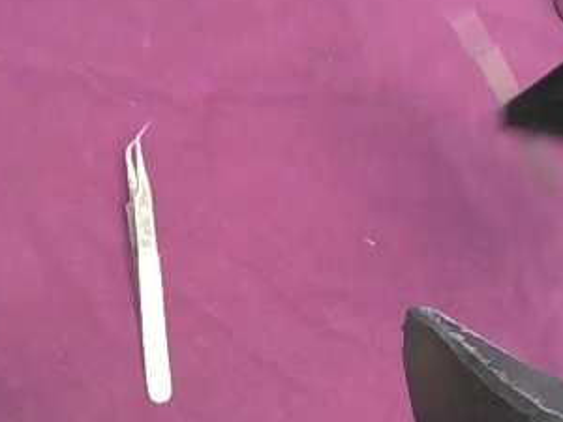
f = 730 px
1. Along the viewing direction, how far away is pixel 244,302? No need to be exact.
31cm.
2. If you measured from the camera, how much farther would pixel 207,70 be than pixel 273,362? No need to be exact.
6cm.
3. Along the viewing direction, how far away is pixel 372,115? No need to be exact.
41cm.
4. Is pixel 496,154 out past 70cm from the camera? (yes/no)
No.
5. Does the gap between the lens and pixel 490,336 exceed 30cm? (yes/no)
Yes.
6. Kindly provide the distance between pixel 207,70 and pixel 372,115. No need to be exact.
10cm.
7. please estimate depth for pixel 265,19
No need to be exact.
40cm.
